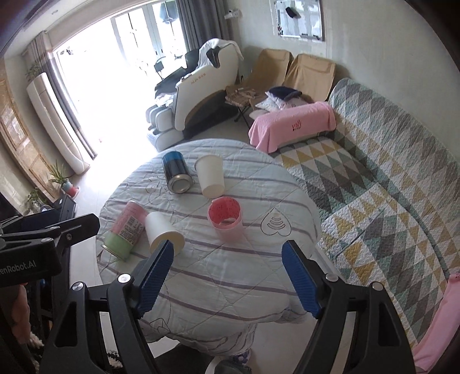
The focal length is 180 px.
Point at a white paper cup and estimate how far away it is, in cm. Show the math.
Pixel: (210, 165)
Endpoints: (208, 154), (211, 198)
Size in pixels = √((211 − 208)² + (198 − 154)²) = 44 px
True size ≈ 10.6 cm
Distance from the camera = focal length × true size ÷ size in pixels = 180 × 10.6 ÷ 44 = 43.4 cm
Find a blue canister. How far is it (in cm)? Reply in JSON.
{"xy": [179, 181], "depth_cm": 42.3}
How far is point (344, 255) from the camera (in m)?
0.62
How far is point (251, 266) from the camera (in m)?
0.31
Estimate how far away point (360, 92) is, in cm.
75.6
